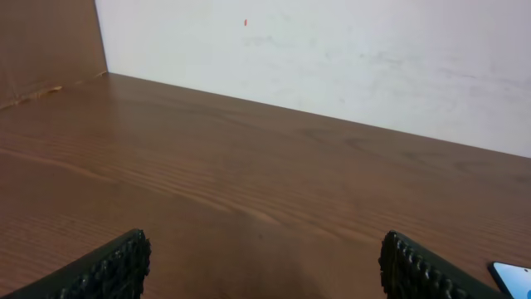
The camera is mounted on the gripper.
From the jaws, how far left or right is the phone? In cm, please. Right by 26.5 centimetres
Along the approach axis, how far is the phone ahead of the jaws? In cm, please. About 13.1 centimetres
